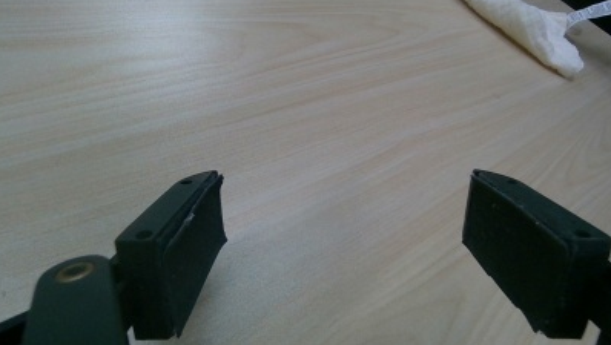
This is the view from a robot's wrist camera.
Question: How much more distant than the point at x=502, y=181 is the point at x=462, y=16 (inches)?
Answer: 9.9 in, approximately.

Question: Estimate how far from the lens the point at x=22, y=215 is. In inches, please.
Answer: Approximately 4.5 in.

Question: Any idea how far the point at x=195, y=57 is from the cloth at x=524, y=20 (inches)?
Answer: It's about 13.2 in.

Question: Depth to the point at x=272, y=213, please. In inches, please.
Answer: About 5.6 in from the camera.

Question: Estimate how far the point at x=462, y=16 lies from the point at x=304, y=204 in the physical scene. In inches, please.
Answer: It's about 12.0 in.

Question: What is the true 3D distance from the point at x=22, y=215 to the point at x=502, y=181 (inches)?
Answer: Roughly 5.9 in.

Question: How much further from the lens than the point at x=125, y=112 is the cloth at x=524, y=20 (inches)?
Answer: 7.2 in behind.

